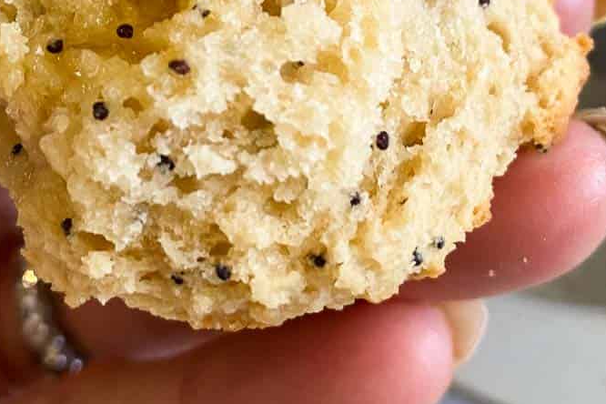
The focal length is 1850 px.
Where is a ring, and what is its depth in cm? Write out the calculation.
Position in the image: (44, 324)
Edge pixels: (17, 255), (66, 373)
Apparent span = sqrt((66 - 17)^2 + (373 - 255)^2) = 128 px
Real span ≈ 1.5 cm
Depth = focal length * real span / apparent span = 1850 * 1.5 / 128 = 21.7 cm
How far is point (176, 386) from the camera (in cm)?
19.2
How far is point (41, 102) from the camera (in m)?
0.154
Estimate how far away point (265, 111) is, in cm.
15.0
